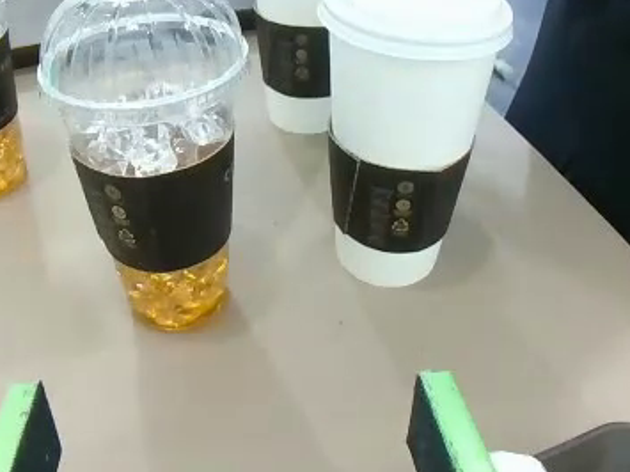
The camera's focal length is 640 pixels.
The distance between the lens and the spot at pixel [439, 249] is 14.3 inches.
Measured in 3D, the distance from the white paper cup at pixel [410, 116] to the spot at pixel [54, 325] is 8.7 inches.
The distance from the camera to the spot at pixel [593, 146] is 18.3 inches.
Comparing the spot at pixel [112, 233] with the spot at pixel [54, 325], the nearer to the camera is the spot at pixel [112, 233].
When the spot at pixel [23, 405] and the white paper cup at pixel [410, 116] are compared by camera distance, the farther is the white paper cup at pixel [410, 116].
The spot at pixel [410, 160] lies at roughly 11.7 inches from the camera.
